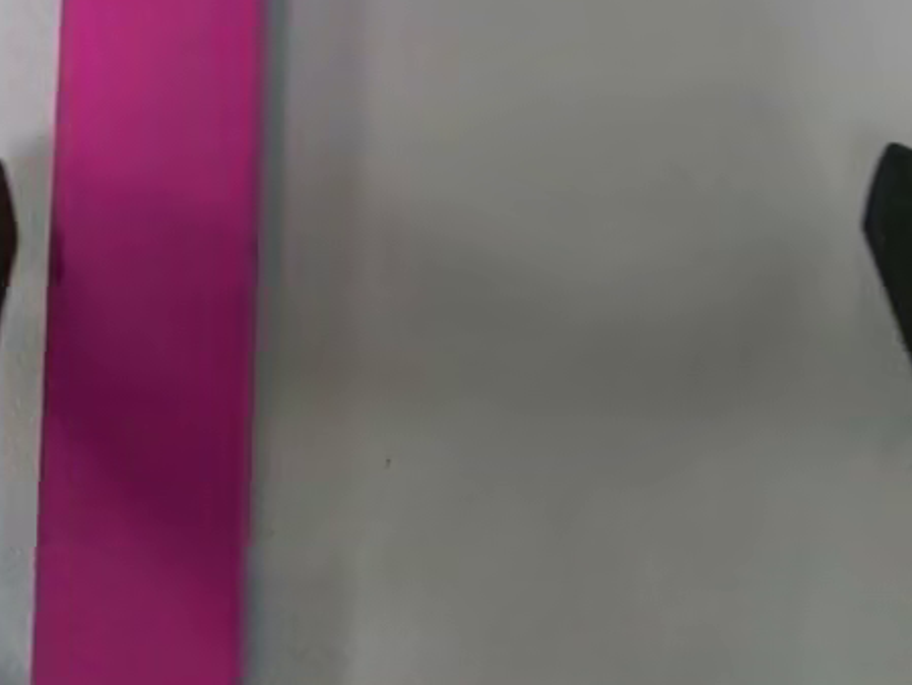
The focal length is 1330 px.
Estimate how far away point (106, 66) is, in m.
0.130
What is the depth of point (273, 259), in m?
0.139
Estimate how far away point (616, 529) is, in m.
0.134
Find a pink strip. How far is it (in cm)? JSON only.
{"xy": [161, 21], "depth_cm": 13.1}
